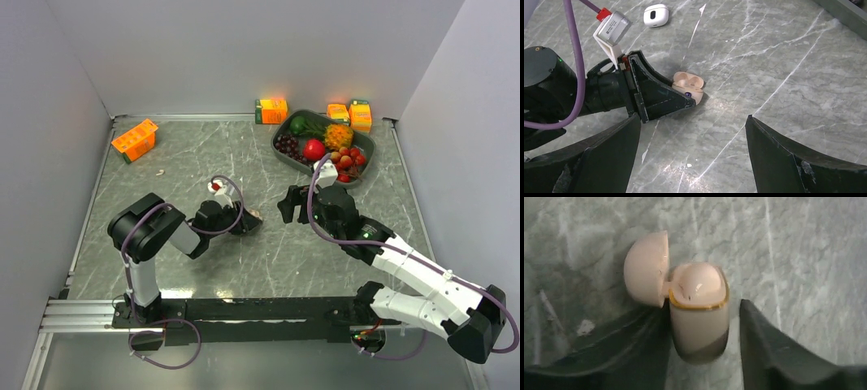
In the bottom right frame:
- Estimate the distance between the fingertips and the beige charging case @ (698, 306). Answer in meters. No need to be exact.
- about 0.03 m
